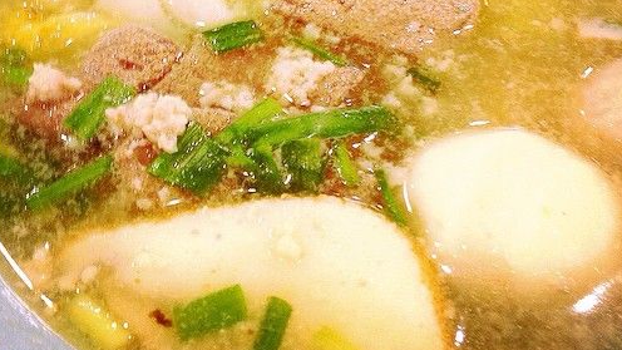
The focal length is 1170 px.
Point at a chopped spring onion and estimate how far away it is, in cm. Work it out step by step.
Position in the image: (326, 124)
Edges: (250, 133), (396, 117)
Size in the image = sqrt((396 - 250)**2 + (133 - 117)**2) = 147 px
Actual size ~ 2.6 cm
Distance = focal length * actual size / size in the image = 1170 * 2.6 / 147 = 20.7 cm
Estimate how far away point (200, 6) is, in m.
0.230
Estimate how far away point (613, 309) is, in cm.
18.8
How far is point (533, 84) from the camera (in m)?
0.213
